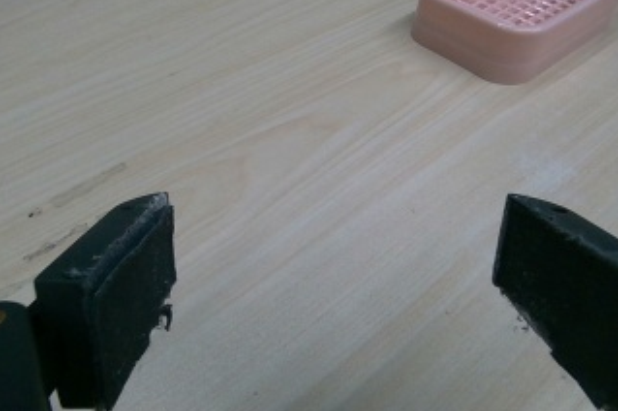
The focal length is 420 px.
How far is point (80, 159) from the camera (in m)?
0.22
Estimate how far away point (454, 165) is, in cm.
21.3
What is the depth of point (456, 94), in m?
0.25
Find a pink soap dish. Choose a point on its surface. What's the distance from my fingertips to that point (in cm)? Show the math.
Where the fingertips would meet: at (334, 218), depth ≈ 11.4 cm
Pink soap dish: at (510, 28), depth ≈ 23.0 cm
Forward = object depth - fingertip depth = 23.0 - 11.4 = 11.6 cm
Right of the fingertips ≈ 10.7 cm
Down from the fingertips ≈ -9.7 cm
Total distance = √(forward² + right² + down²) = √(11.6² + 10.7² + (-9.7)²) = 18.5 cm
